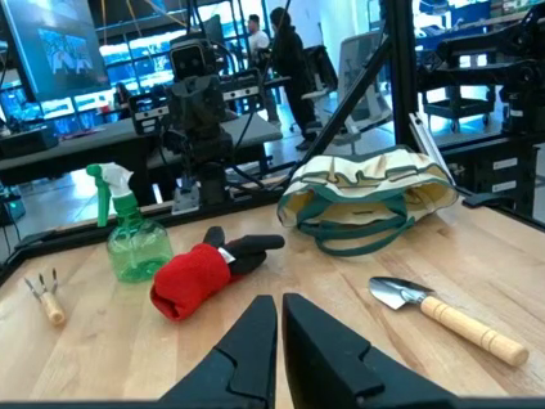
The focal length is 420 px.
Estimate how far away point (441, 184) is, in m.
0.506
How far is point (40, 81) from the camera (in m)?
0.980
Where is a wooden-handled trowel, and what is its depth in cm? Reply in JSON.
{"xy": [395, 291], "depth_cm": 41.2}
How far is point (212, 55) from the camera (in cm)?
61.2
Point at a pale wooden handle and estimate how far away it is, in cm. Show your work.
Position in the image: (507, 349)
Edges: (422, 303), (526, 360)
Span in the image = sqrt((526 - 422)^2 + (360 - 303)^2) = 119 px
Real span: about 9.1 cm
Depth = focal length * real span / span in the image = 420 * 9.1 / 119 = 32.1 cm
